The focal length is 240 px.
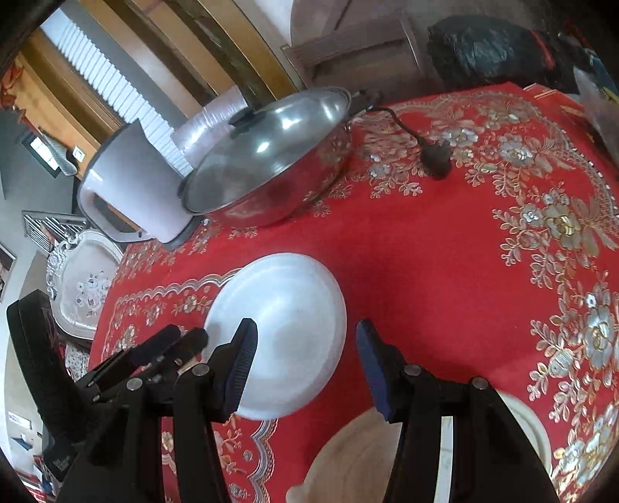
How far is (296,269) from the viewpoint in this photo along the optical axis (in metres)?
0.18

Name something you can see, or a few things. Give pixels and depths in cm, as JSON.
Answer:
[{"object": "cream plate", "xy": [360, 461], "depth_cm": 10.7}]

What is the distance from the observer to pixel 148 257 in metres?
0.48

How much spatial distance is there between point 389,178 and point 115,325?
2.066 feet

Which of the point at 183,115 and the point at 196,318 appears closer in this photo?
the point at 196,318

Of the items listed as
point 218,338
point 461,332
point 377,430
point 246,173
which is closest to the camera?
point 377,430

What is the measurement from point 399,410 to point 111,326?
25.92 inches

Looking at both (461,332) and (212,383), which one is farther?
(461,332)

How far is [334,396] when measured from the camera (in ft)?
0.52

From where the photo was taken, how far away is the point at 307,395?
0.416 ft

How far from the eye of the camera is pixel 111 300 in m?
0.52

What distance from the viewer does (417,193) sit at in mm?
215

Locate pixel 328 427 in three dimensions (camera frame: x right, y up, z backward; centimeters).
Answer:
(1.6, -12.3, -14.7)

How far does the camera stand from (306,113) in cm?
28.9

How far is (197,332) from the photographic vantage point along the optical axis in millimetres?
168

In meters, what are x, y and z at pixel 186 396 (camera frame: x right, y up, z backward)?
(-0.038, -0.042, -0.060)

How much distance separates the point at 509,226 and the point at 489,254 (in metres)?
0.04

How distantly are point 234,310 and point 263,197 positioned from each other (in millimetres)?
109
